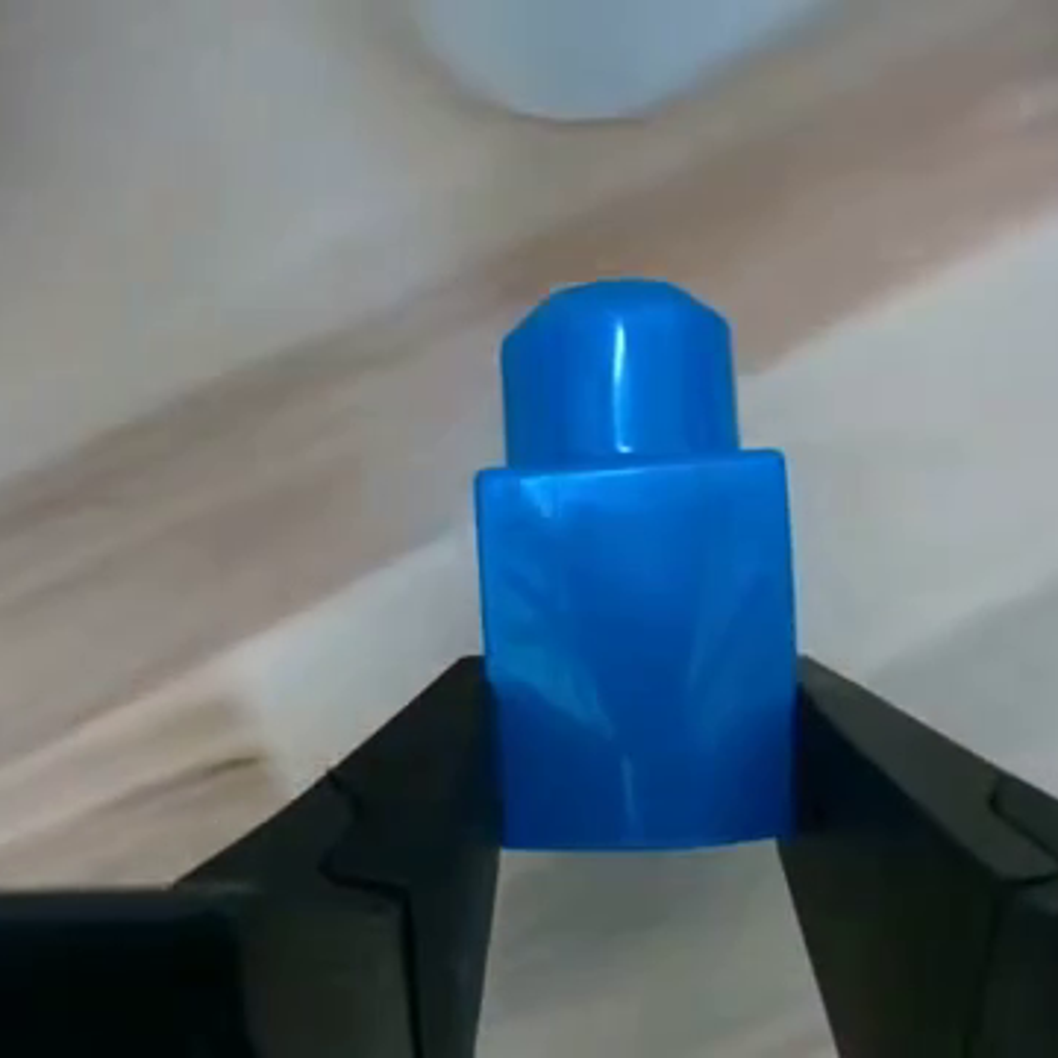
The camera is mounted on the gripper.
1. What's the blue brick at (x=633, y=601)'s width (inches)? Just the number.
1.2
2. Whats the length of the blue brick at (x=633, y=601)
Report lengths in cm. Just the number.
5.5
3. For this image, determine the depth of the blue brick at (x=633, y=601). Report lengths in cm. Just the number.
9.0
